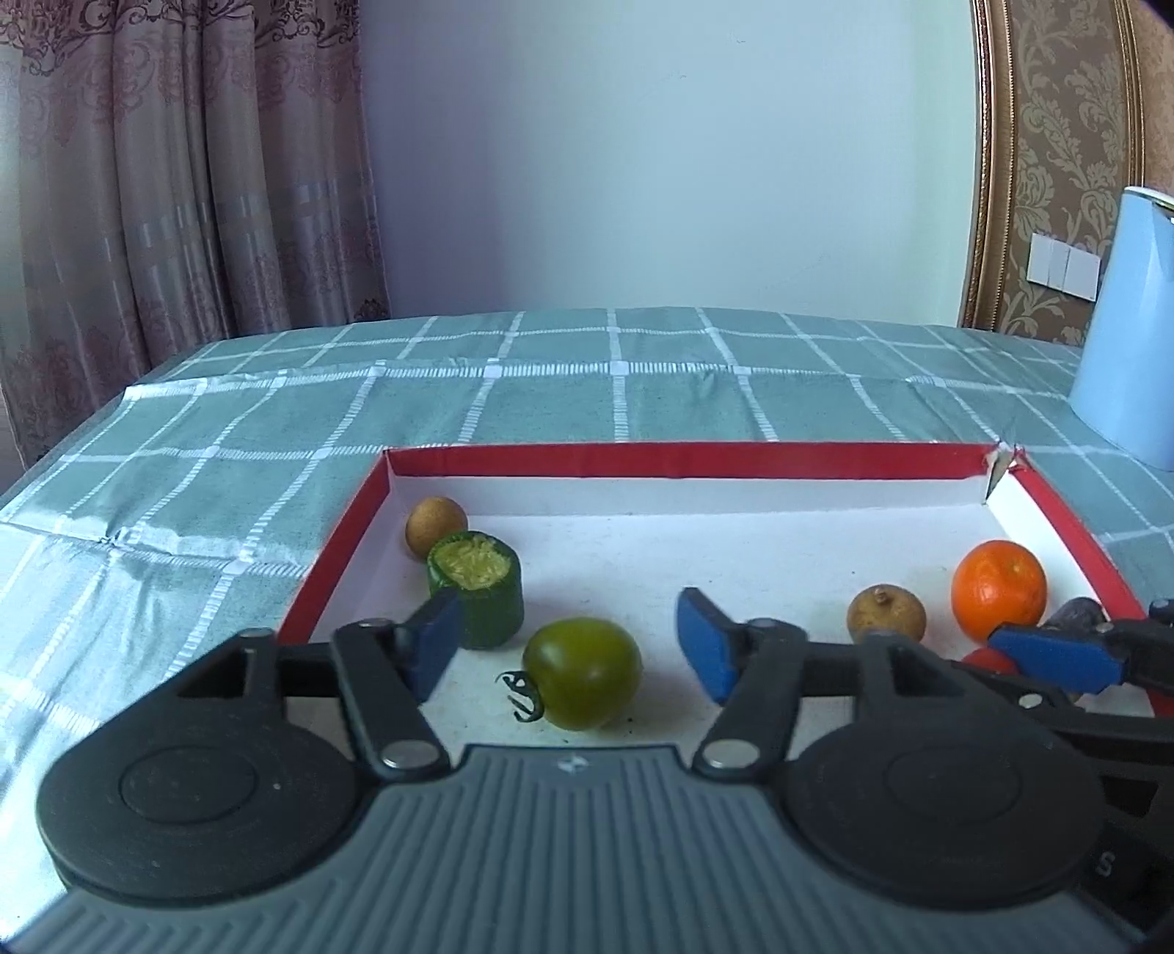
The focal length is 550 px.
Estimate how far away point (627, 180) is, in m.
0.930
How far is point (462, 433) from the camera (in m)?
0.317
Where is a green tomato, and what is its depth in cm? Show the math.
Position in the image: (585, 667)
Opposite edges: (537, 692), (637, 646)
Size in the image = √((637 − 537)² + (692 − 646)²) = 110 px
Actual size ≈ 3.1 cm
Depth = focal length × actual size / size in the image = 550 × 3.1 / 110 = 15.5 cm
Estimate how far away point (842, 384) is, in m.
0.369
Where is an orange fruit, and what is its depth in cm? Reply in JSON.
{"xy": [1000, 584], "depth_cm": 15.4}
